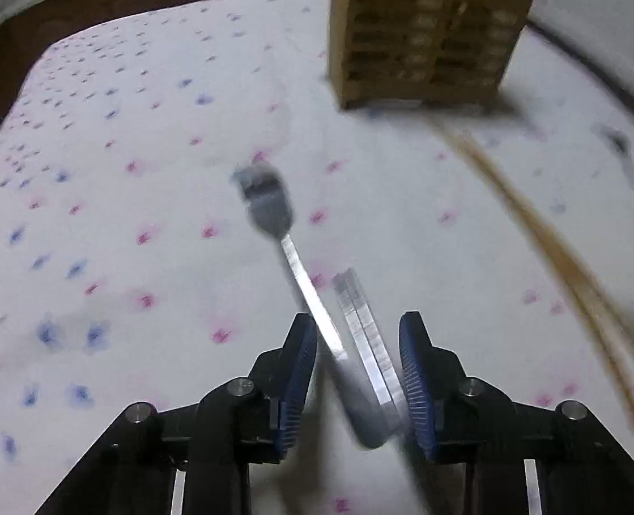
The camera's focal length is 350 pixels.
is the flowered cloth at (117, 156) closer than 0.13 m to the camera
No
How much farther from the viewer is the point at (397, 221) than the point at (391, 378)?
0.048 m more distance.
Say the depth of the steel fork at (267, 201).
It's about 0.194 m away.
